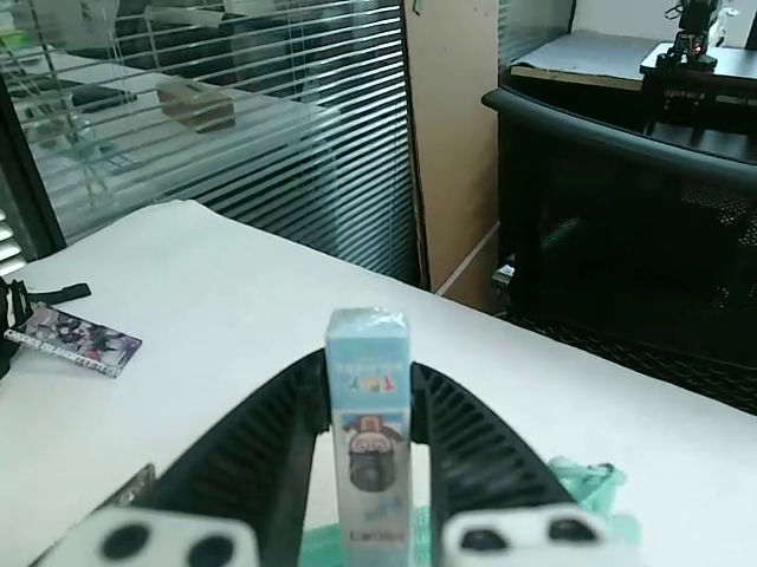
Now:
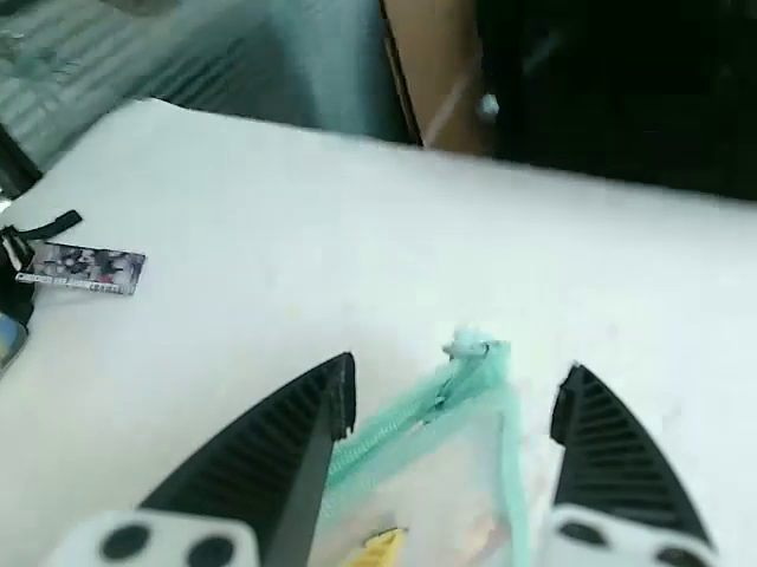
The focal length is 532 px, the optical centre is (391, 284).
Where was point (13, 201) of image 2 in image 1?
[27, 264]
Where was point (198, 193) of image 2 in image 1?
[210, 290]
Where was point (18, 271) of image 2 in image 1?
[9, 327]
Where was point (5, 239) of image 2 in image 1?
[10, 292]
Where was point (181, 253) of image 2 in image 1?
[178, 344]
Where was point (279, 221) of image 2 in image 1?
[285, 330]
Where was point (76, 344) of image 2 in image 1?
[41, 416]
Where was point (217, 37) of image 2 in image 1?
[263, 163]
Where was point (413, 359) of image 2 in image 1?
hidden
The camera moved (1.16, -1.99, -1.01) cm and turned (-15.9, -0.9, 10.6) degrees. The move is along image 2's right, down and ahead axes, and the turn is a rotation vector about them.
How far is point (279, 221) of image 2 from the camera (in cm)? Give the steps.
Same point in image 1: (285, 330)
Lens distortion: small
Without the rotation = (285, 330) rotated by (15.9, 0.9, -10.6) degrees = (289, 200)
Shift in y = 200 - 221 = -21 px
Pixels from centre = 200 - 284 = -84 px
Depth = (focal length × move down - pixels from centre × move ahead) / shift = (532 × (-1.99) - (-84) × (-1.01)) / (-21) = (-1058.68 - 84.84) / (-21) = -1143.52 / (-21) = 54.5 cm
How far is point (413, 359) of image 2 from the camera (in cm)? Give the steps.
Same point in image 1: hidden, so can't triangulate
Estimated depth ≈ 41.8 cm
